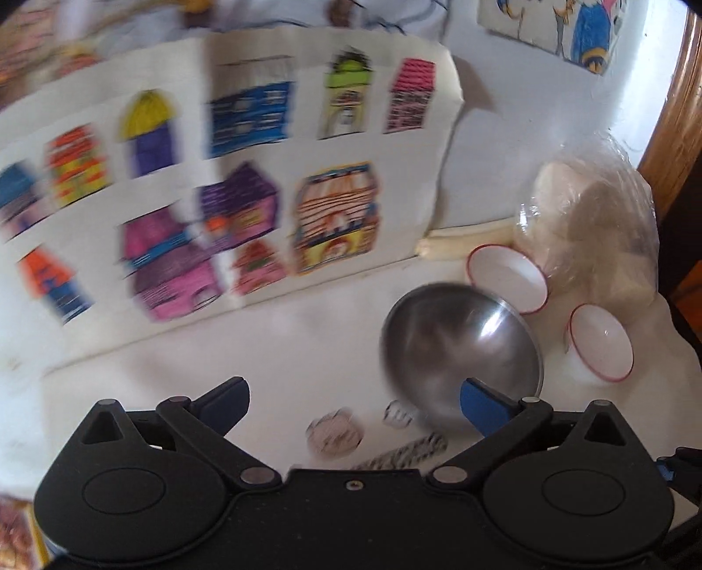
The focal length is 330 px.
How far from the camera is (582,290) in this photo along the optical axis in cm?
32.4

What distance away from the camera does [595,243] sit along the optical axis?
0.901ft

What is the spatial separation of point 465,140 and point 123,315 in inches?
13.49

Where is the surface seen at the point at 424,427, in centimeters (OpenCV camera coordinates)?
(5.4, 9.8, 23.8)

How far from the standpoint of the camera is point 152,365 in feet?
0.811

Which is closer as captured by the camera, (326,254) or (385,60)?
(385,60)

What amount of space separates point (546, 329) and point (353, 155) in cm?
25.5

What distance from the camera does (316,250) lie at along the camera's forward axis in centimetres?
28.4

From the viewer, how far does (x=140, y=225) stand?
0.187 metres

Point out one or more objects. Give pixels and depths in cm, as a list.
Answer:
- steel bowl (461, 347): 24.8 cm
- pale stick (465, 241): 33.5 cm

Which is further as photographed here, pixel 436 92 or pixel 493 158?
pixel 493 158

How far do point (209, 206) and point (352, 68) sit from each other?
13.5cm

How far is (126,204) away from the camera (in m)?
0.170

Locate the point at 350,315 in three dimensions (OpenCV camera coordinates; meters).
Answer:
(-0.004, 0.012, 0.296)

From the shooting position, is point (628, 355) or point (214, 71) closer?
point (214, 71)

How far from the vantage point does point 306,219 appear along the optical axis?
0.256 m

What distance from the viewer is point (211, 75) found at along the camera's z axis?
13.9 centimetres

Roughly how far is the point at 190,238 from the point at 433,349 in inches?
7.94
